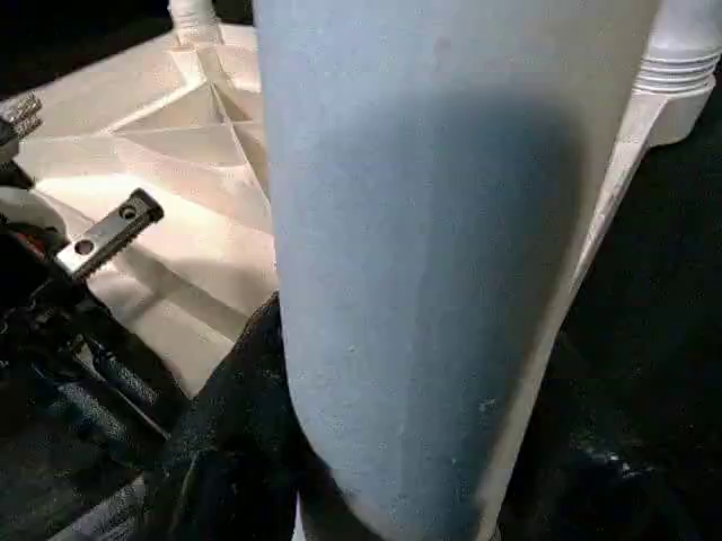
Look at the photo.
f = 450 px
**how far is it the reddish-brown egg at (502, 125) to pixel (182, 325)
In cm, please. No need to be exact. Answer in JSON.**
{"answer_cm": null}

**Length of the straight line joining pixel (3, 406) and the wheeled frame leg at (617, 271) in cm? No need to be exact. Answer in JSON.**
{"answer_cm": null}

**How far does the camera sit from pixel (445, 444) in cm? No need to be exact. Answer in JSON.**
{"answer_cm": 6}

